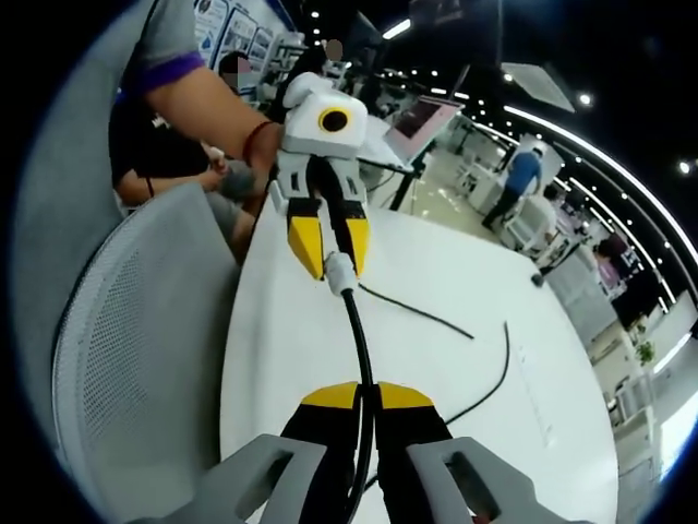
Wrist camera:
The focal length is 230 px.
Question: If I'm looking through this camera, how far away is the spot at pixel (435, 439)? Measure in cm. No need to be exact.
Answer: Maybe 6 cm.

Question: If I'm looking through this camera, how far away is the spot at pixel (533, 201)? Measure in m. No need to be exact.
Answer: Approximately 2.10 m.

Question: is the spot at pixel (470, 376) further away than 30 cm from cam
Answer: yep

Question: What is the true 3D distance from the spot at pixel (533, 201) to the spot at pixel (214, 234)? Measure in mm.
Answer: Around 3028 mm, point to point.

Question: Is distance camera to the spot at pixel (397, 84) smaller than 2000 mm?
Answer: nope

